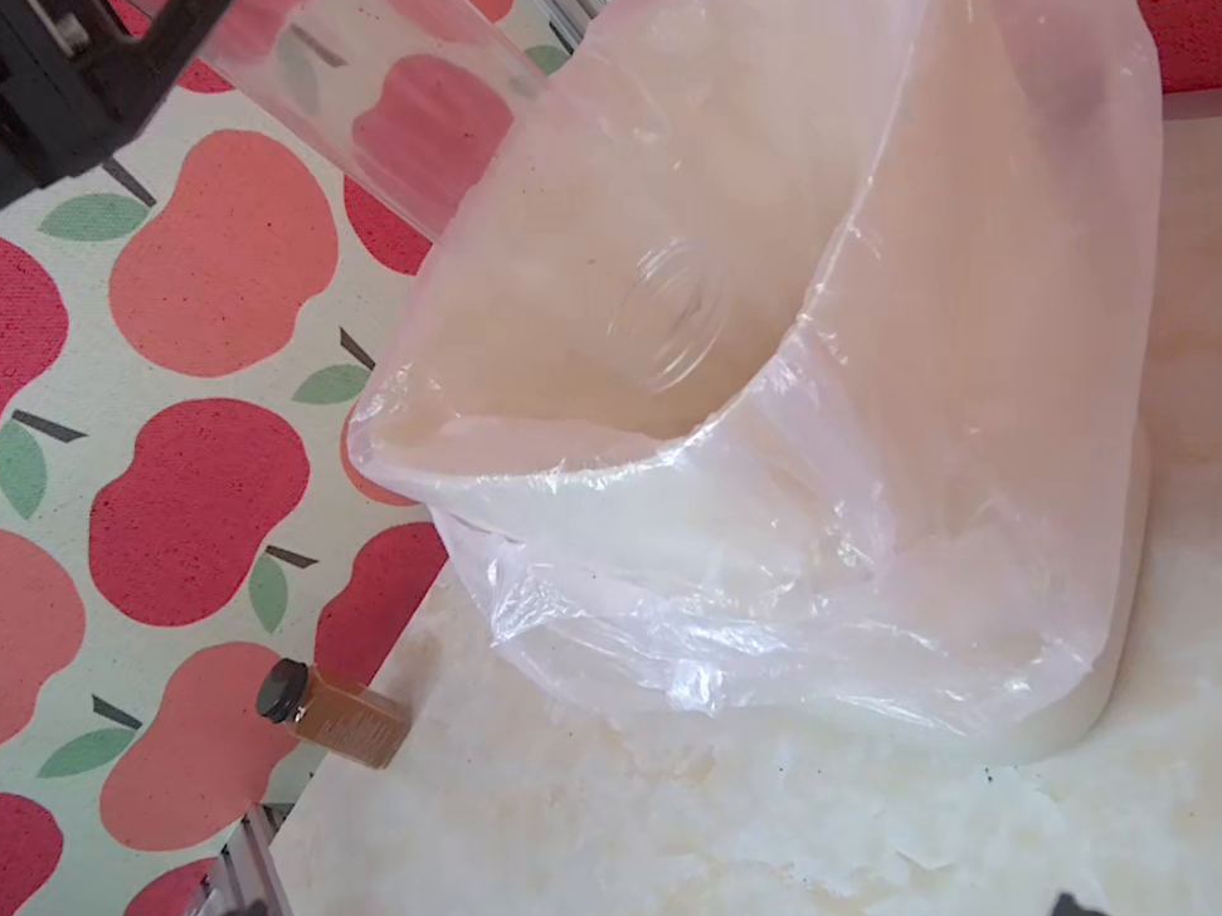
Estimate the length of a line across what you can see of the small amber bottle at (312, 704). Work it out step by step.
Physical span ~ 11.4 cm
Endpoints: (263, 684), (401, 742)
Span in the image = sqrt((401 - 263)**2 + (742 - 684)**2) = 150 px
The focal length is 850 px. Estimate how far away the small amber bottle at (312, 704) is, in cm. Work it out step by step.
Depth = focal length * physical span / span in the image = 850 * 11.4 / 150 = 64.6 cm
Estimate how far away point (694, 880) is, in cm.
44.4
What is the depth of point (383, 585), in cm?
80.6
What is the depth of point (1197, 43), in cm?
48.7
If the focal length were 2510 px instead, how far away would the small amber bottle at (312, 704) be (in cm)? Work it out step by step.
Depth = focal length * physical span / span in the image = 2510 * 11.4 / 150 = 190.8 cm
